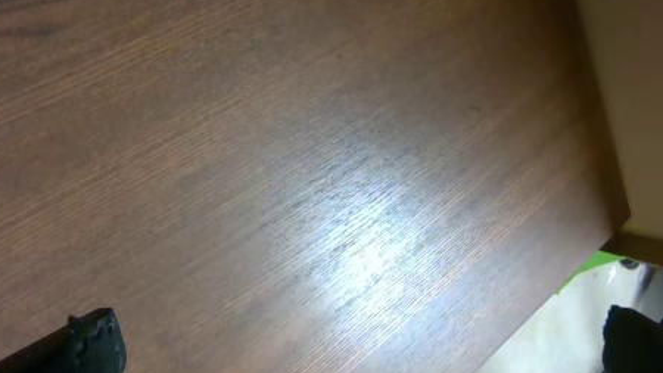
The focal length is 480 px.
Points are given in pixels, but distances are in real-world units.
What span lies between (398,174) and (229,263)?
13.5 centimetres

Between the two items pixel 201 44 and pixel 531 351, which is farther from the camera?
pixel 531 351

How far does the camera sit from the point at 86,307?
0.898 feet

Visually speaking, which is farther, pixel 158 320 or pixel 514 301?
pixel 514 301

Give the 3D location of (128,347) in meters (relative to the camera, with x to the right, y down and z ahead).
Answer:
(-0.118, 0.093, 0.288)

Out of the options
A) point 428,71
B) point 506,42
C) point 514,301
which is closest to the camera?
point 428,71

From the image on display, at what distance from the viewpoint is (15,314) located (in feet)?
0.85

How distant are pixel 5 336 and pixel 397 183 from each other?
9.90 inches

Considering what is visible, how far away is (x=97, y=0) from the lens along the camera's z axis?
250 mm

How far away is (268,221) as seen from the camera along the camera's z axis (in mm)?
314

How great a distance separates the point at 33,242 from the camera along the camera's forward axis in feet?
0.84

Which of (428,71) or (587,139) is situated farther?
(587,139)

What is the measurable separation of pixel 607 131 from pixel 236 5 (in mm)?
377

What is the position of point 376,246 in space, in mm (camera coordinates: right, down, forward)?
(34, 44, 355)

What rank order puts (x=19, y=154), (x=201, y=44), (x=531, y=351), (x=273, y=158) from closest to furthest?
(x=19, y=154) → (x=201, y=44) → (x=273, y=158) → (x=531, y=351)

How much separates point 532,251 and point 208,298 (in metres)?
0.29

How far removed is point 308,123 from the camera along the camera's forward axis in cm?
31.4

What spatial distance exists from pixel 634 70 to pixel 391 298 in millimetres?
291

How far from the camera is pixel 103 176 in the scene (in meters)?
0.27

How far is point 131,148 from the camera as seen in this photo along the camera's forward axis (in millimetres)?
269

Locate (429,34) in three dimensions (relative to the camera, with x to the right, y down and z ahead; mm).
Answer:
(73, -112, 346)

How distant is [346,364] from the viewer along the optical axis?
1.181ft

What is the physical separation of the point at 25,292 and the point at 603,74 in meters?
0.47
